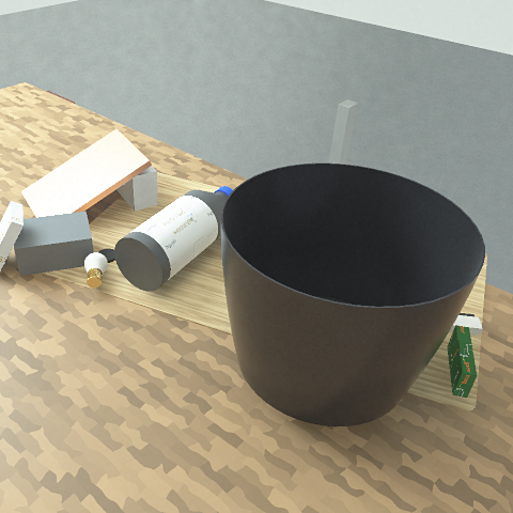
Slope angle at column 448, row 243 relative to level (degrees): 85
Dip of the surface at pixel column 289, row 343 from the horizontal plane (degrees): 83
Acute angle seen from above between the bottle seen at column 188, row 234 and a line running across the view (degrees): 60
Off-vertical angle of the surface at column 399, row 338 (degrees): 5
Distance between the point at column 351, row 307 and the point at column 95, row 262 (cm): 35
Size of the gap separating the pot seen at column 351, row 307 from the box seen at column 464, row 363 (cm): 3
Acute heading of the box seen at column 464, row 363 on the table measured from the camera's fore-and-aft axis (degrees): 7
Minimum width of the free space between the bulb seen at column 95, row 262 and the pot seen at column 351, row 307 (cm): 16
